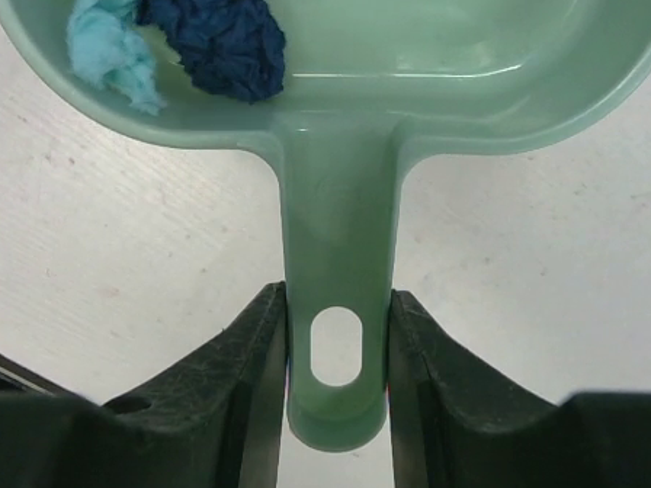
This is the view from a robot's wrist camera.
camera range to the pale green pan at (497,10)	13.9 centimeters
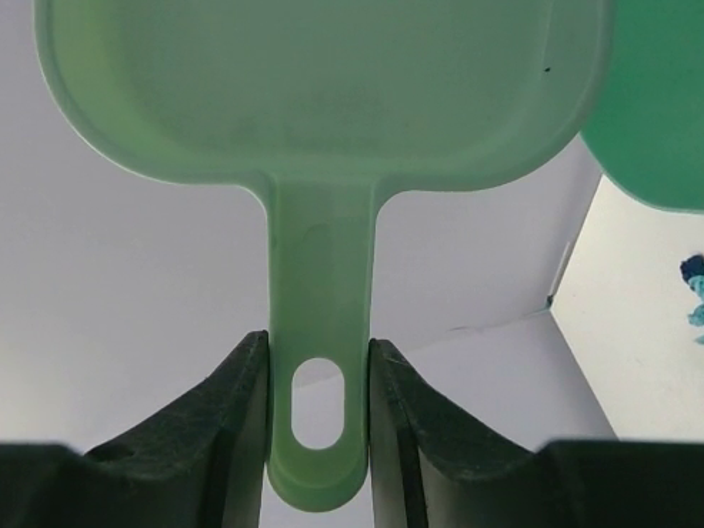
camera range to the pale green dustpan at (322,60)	14.3 centimeters
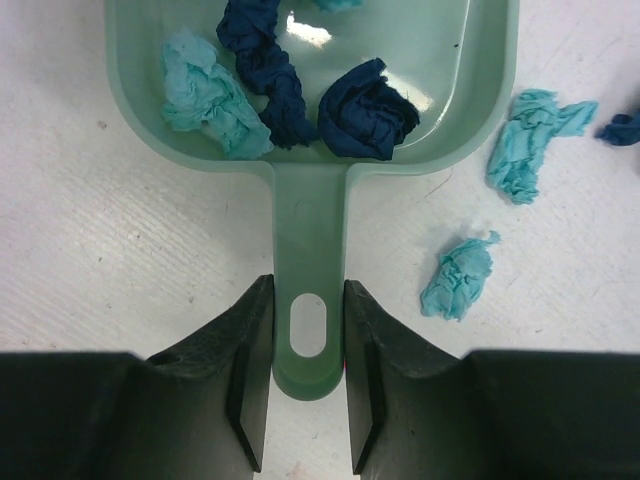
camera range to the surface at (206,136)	15.3 centimeters
